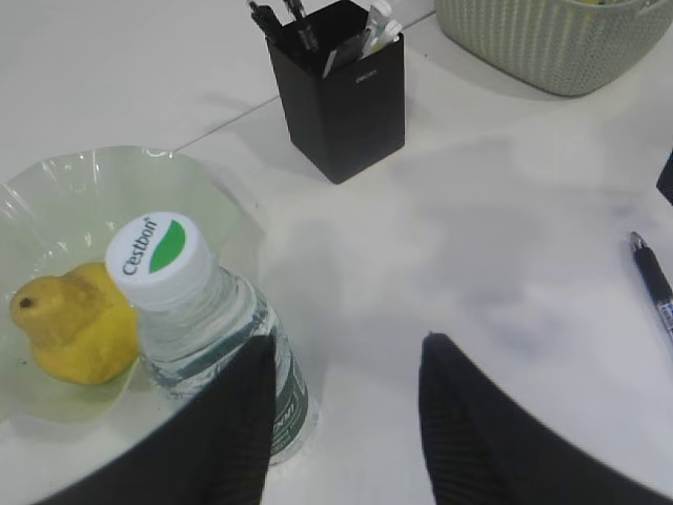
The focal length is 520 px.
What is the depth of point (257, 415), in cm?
9.8
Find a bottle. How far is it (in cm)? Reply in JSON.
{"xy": [205, 327], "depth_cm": 19.3}
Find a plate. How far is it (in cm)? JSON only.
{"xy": [63, 201], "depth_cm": 40.2}
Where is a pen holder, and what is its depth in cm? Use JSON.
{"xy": [342, 100], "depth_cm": 36.7}
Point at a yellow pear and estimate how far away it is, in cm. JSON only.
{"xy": [74, 321], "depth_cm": 29.4}
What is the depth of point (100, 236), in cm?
41.1
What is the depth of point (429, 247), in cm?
37.8
